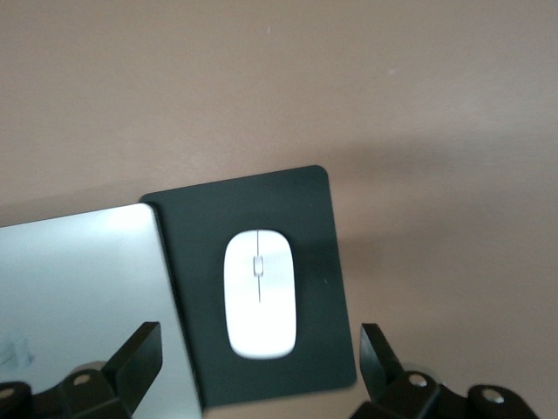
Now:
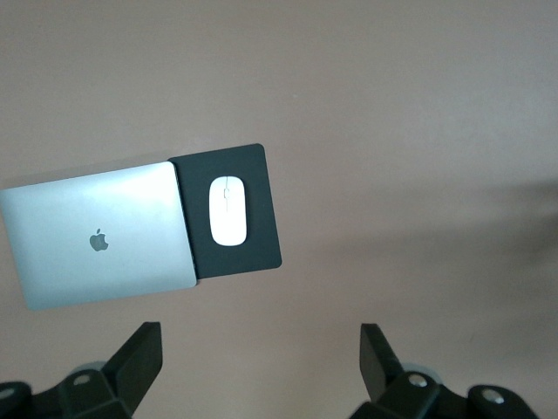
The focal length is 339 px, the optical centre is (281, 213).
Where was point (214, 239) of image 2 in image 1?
[234, 348]
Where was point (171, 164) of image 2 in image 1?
[148, 208]
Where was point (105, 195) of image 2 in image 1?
[21, 268]
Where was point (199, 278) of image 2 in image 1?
[206, 408]
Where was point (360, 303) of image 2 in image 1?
out of view
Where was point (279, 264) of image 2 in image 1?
[351, 383]
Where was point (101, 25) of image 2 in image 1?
out of view
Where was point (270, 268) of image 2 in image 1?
[335, 389]
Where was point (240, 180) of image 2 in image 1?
[282, 237]
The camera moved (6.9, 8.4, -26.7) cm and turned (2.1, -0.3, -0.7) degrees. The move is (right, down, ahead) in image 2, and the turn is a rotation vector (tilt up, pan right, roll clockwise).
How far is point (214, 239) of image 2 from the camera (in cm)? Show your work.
In image 1: (234, 348)
Lens distortion: small
Without the rotation = (234, 348) rotated by (-2.1, 0.3, 0.7) degrees = (233, 362)
Parallax in y = 362 - 239 = 123 px
Pixels from centre = 362 - 213 = 149 px
Depth = (focal length * move down - pixels from centre * move ahead) / parallax = (339 * 8.4 - 149 * (-26.7)) / 123 = (2847.6 - (-3978.3)) / 123 = 6825.9 / 123 = 55.5 cm
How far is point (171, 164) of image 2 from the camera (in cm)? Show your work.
In image 1: (148, 208)
Lens distortion: small
Without the rotation = (148, 208) rotated by (-2.1, 0.3, 0.7) degrees = (150, 219)
Parallax in y = 219 - 164 = 55 px
Pixels from centre = 219 - 213 = 6 px
Depth = (focal length * move down - pixels from centre * move ahead) / parallax = (339 * 8.4 - 6 * (-26.7)) / 55 = (2847.6 - (-160.2)) / 55 = 3007.8 / 55 = 54.7 cm
